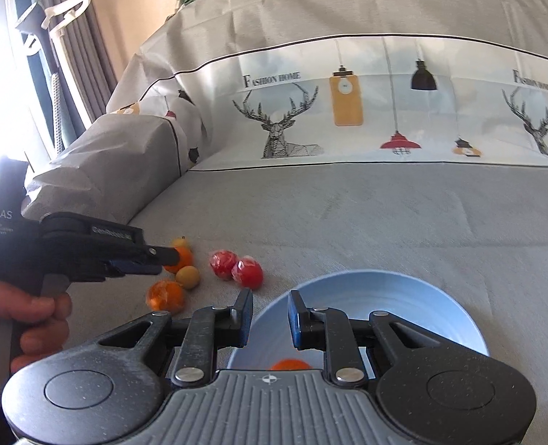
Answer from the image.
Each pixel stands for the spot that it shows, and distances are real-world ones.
| the spot at pixel column 337, row 110–the spot at pixel column 452, row 215 distance | 12.9 in. |
| the spot at pixel column 127, row 200–the blue bowl at column 455, row 315 distance | 18.2 in. |
| the spot at pixel column 212, row 356–the spot at pixel column 92, row 115 distance | 35.3 in. |
